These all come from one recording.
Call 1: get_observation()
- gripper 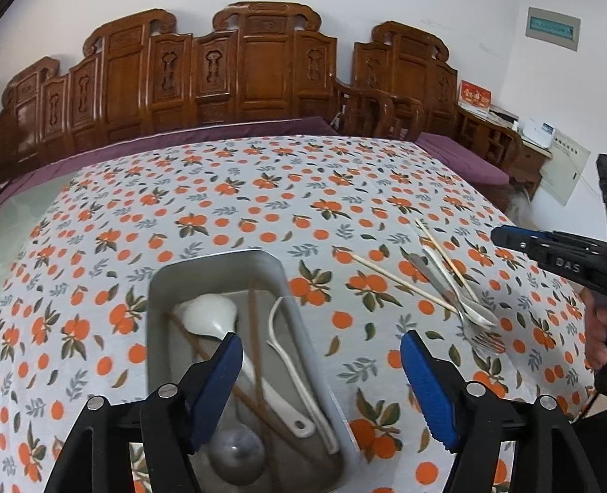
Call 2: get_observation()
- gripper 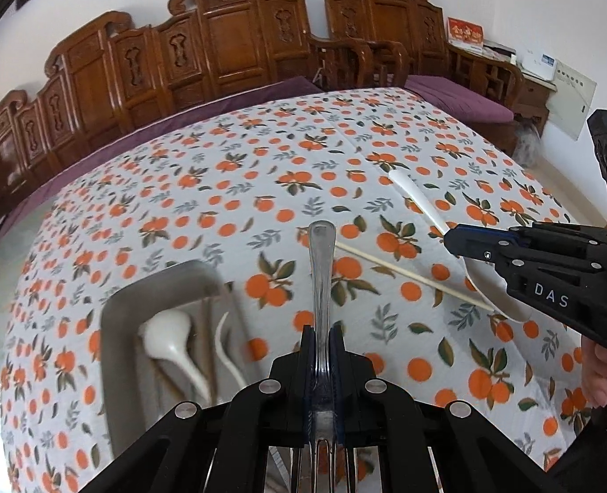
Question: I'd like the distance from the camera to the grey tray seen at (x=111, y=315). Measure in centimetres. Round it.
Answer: 20

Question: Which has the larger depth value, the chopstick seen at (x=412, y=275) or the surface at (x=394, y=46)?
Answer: surface at (x=394, y=46)

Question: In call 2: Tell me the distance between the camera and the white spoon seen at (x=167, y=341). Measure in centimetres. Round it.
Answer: 20

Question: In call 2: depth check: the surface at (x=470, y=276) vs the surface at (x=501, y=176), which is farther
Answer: surface at (x=501, y=176)

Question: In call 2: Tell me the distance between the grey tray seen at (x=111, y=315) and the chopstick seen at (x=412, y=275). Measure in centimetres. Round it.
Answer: 29

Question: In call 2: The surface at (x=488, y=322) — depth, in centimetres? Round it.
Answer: 20

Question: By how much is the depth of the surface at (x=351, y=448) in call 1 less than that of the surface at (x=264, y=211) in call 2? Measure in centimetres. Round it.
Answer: 20

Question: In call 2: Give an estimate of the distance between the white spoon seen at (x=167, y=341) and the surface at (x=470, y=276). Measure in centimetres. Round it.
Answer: 25

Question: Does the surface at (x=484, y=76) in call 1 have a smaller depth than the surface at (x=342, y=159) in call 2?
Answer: no

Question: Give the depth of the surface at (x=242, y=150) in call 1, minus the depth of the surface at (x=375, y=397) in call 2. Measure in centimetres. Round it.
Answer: 52

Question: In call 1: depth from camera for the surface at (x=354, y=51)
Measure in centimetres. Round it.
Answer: 114

